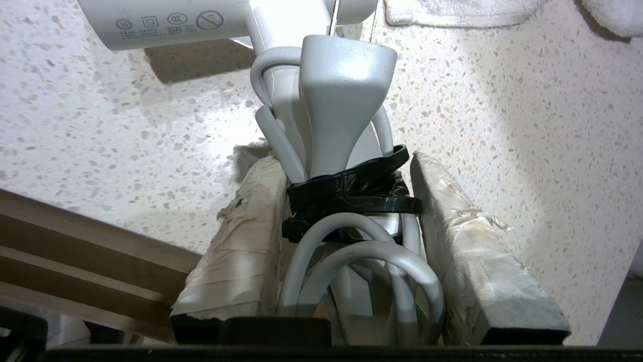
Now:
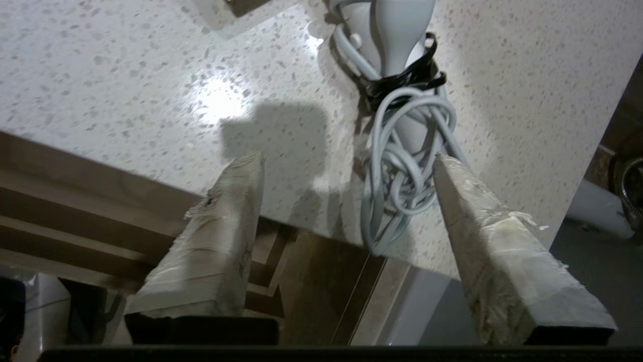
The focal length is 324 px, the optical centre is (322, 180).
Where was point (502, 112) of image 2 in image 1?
[549, 175]
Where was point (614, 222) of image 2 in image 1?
out of view
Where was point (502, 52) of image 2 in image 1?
[546, 113]
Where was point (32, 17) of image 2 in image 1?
[87, 93]
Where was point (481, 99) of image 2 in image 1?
[526, 163]
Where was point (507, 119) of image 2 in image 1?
[554, 183]
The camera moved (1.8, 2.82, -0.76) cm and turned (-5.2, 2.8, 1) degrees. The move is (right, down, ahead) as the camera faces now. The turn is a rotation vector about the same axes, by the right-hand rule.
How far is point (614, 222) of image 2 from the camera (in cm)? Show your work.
Match in image 1: out of view, so can't triangulate
Depth by eye ~ 64.6 cm
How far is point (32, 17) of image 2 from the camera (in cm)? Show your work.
Match in image 1: (87, 93)
Lens distortion: small
Without the rotation = (87, 93) rotated by (5.2, -2.8, -1) degrees = (53, 61)
Disparity in y = 61 - 17 = 44 px
Pixels from centre = 61 - 180 = -119 px
Depth = (focal length * move down - pixels from centre * move ahead) / disparity = (324 * 2.82 - (-119) * (-0.76)) / 44 = (913.68 - 90.44) / 44 = 823.24 / 44 = 18.7 cm
